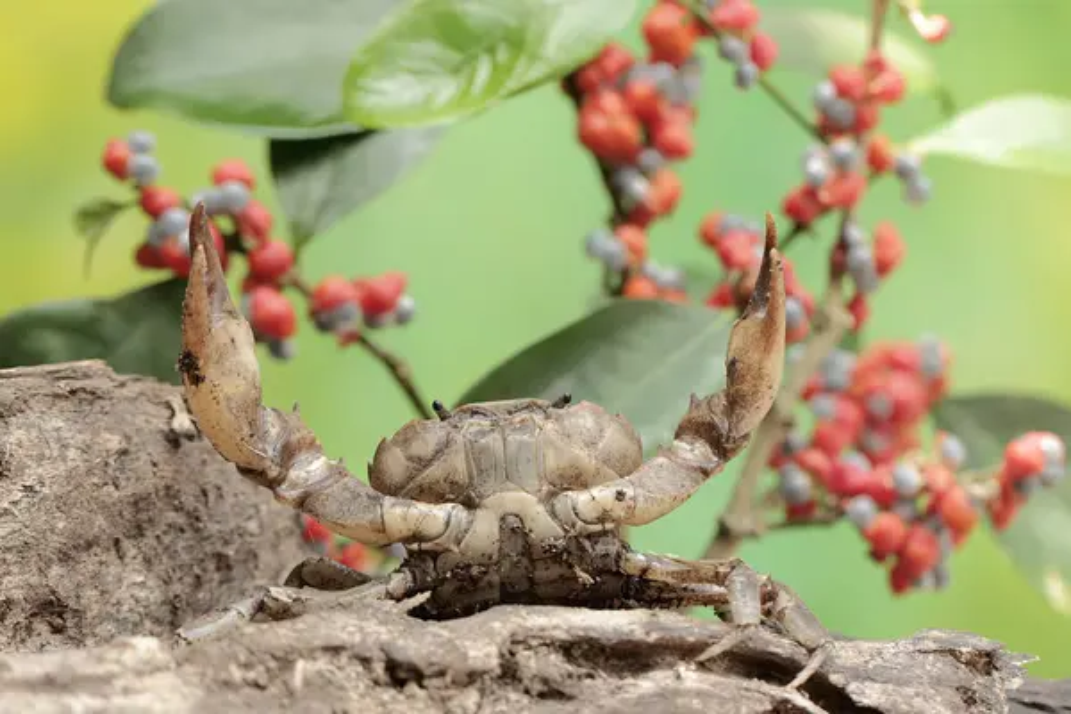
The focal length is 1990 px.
Say which is more distant from the camera: the plant stem at 779,427 or the crab at 500,479.
the plant stem
What's the camera's distance to the spot at pixel 1057,147?
roughly 349 millimeters
How far is the berry cluster at 256,247 from where the picture was taken?
roughly 330 millimeters
What's the z-distance of the spot at pixel 8,457 from the camera?
roughly 268 millimeters
So how far is the crab at 500,479 from the berry cluster at 256,247?
roughly 98 millimeters
